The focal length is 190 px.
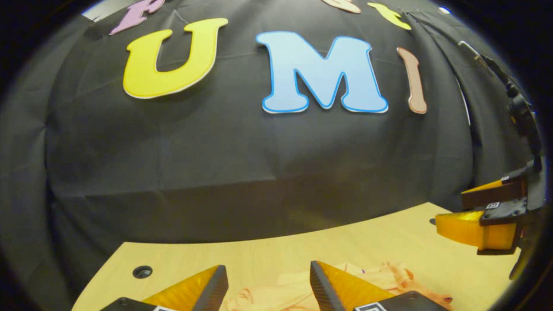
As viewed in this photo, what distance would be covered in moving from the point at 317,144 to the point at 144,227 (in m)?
0.57

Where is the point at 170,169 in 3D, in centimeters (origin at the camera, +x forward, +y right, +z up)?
(43.2, -27.4, -3.2)

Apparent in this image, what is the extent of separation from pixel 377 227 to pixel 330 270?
0.47 meters

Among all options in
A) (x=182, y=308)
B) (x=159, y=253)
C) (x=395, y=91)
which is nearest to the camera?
(x=182, y=308)

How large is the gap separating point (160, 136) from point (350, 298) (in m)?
0.52

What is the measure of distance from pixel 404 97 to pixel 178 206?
0.83 meters

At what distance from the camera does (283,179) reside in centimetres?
47.8

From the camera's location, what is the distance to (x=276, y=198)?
0.48 metres

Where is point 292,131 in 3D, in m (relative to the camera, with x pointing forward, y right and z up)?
(0.474, 0.041, 0.070)

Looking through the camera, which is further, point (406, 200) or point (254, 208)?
point (406, 200)

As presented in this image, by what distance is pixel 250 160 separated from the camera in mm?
463

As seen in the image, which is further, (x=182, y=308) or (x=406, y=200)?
(x=406, y=200)

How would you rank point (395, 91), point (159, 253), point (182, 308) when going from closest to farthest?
point (182, 308) → point (159, 253) → point (395, 91)

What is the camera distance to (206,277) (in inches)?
3.68

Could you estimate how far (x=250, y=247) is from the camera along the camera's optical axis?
1.407ft

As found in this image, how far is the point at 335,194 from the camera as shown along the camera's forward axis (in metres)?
0.51

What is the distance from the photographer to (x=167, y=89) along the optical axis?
1.382 ft

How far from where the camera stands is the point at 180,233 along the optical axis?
440 mm

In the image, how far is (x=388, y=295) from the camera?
6.0 centimetres

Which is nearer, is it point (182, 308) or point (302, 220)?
point (182, 308)

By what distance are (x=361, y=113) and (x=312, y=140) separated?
190 millimetres

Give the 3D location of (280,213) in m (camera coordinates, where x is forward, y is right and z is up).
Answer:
(0.482, 0.011, -0.177)

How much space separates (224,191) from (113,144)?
378 mm
